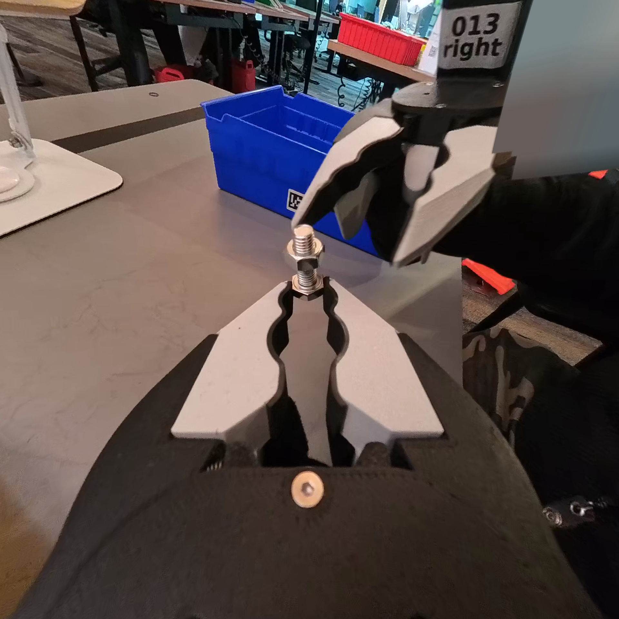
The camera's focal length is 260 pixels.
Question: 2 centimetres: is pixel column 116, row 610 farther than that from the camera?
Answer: Yes

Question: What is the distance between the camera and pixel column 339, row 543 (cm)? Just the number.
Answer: 4.3

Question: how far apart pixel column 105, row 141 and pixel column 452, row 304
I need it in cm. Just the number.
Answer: 57.1

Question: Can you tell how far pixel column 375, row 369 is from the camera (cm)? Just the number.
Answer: 8.0

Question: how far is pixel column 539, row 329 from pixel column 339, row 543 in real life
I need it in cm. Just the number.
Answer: 196.0

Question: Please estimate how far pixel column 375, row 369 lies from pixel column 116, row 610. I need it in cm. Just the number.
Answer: 6.8

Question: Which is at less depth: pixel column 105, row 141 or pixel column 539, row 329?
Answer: pixel column 105, row 141

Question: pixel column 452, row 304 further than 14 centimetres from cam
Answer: Yes

